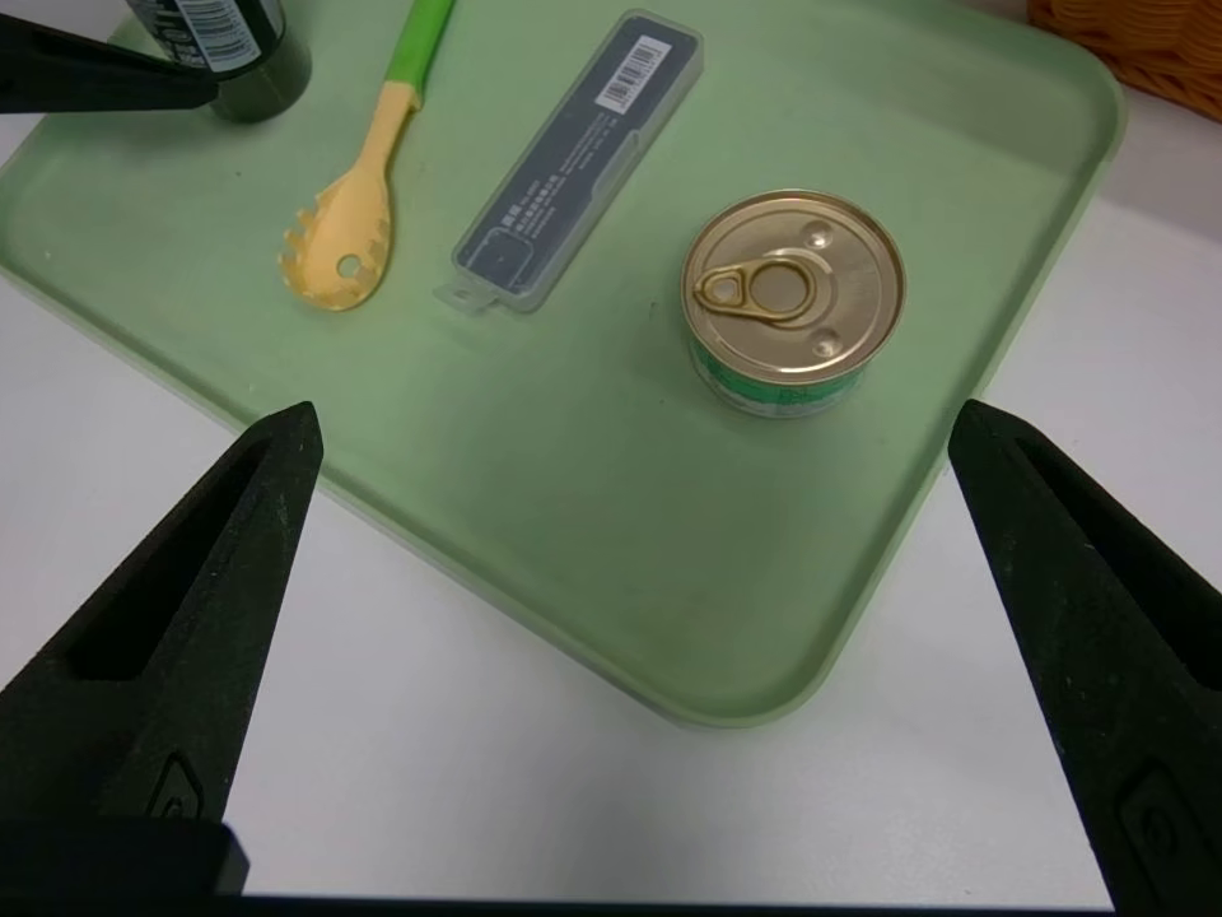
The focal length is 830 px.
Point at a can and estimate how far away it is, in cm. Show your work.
Position in the image: (794, 271)
Edges: (697, 236), (869, 360)
Span in the image = √((869 - 697)² + (360 - 236)²) = 212 px
Actual span ≈ 6.5 cm
Distance from the camera = focal length × actual span / span in the image = 830 × 6.5 / 212 = 25.4 cm
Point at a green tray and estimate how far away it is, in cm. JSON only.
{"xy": [676, 526], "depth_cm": 27.0}
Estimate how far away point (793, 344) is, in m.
0.246
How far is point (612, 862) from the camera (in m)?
0.246
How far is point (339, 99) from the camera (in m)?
0.342
